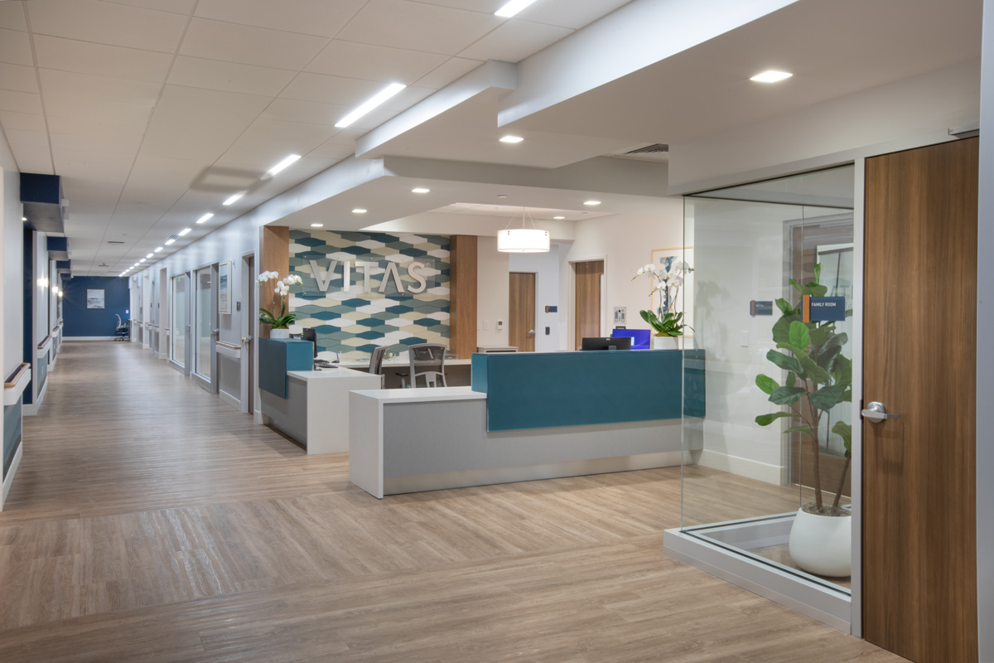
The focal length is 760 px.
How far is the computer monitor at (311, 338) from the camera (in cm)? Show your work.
Opposite edges: (312, 327), (314, 356)
Physical size ≈ 33.0 cm
Size in the image = √((314 − 312)² + (356 − 327)²) = 29 px
Depth = focal length × physical size ÷ size in the image = 760 × 33.0 ÷ 29 = 864.8 cm
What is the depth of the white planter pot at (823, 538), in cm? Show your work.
Opposite edges: (820, 515), (820, 575)
Physical size ≈ 27.2 cm
Size in the image = 575 − 515 = 60 px
Depth = focal length × physical size ÷ size in the image = 760 × 27.2 ÷ 60 = 344.5 cm
